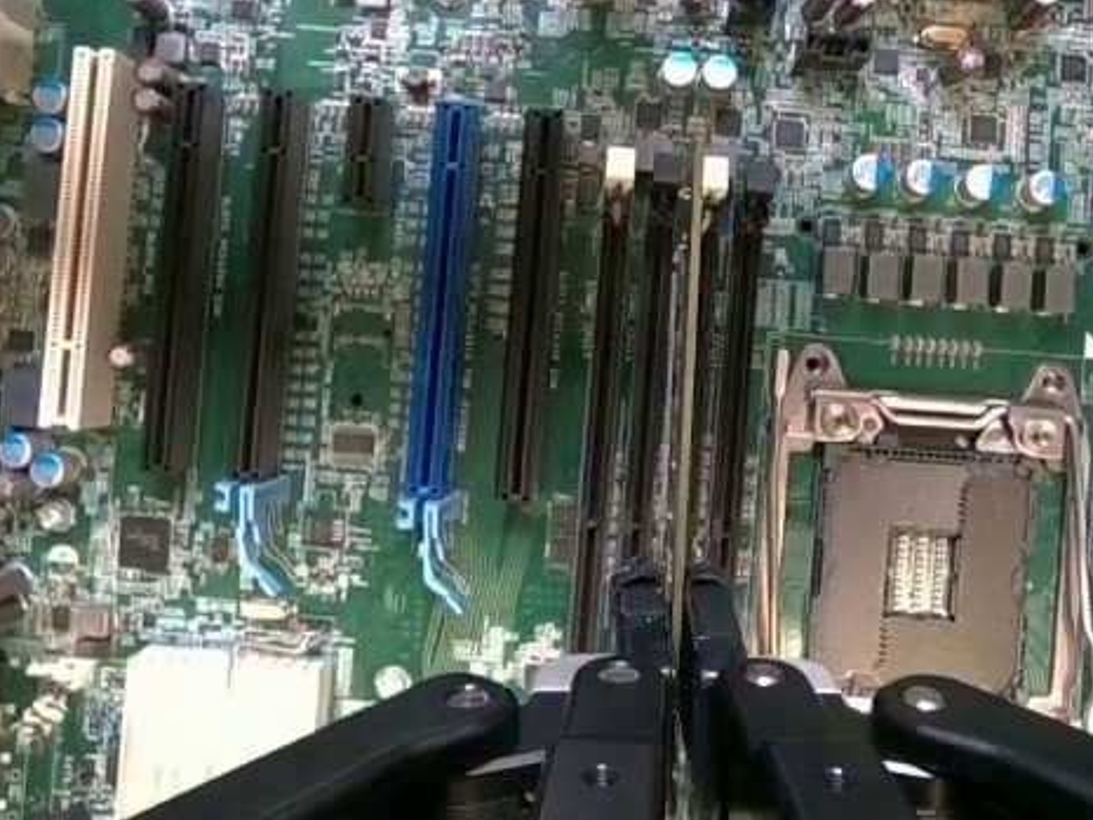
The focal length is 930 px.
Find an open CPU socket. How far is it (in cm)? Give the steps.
Pixel: (929, 543)
Opposite edges: (765, 518), (1086, 544)
Size in pixels = √((1086 − 765)² + (544 − 518)²) = 322 px
Actual size ≈ 7.5 cm
Distance = focal length × actual size ÷ size in pixels = 930 × 7.5 ÷ 322 = 21.7 cm
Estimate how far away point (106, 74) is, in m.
0.204
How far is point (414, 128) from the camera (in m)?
0.219
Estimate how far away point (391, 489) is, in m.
0.217
